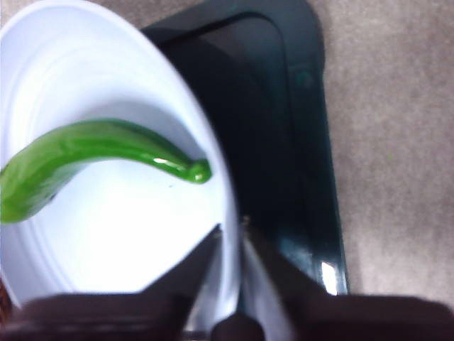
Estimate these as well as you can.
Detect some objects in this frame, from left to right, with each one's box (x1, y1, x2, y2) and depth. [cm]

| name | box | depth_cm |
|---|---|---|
| green chili pepper | [0, 119, 211, 223] | 15.7 |
| dark green tray | [143, 0, 348, 293] | 13.1 |

